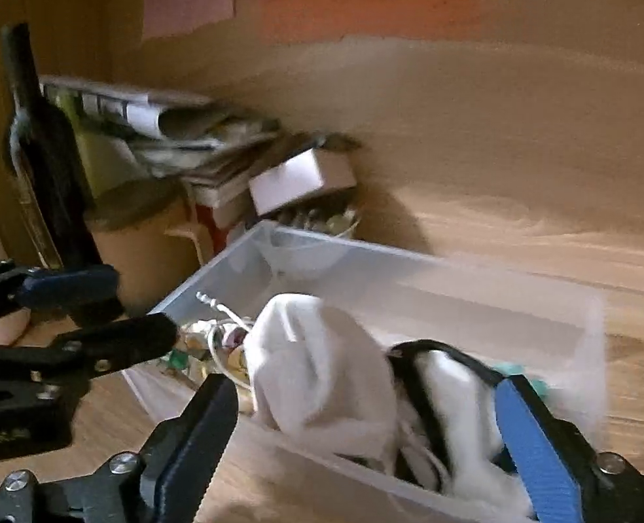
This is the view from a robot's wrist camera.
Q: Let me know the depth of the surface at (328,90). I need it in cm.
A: Its depth is about 35.3 centimetres.
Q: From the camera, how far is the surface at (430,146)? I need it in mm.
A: Maybe 337 millimetres.
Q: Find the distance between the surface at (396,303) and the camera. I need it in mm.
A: About 290 millimetres.
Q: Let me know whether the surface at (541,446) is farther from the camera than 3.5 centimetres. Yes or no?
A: yes
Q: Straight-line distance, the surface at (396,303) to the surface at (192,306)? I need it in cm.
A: About 14.4 centimetres.
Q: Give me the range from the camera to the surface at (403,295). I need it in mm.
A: Approximately 283 millimetres.
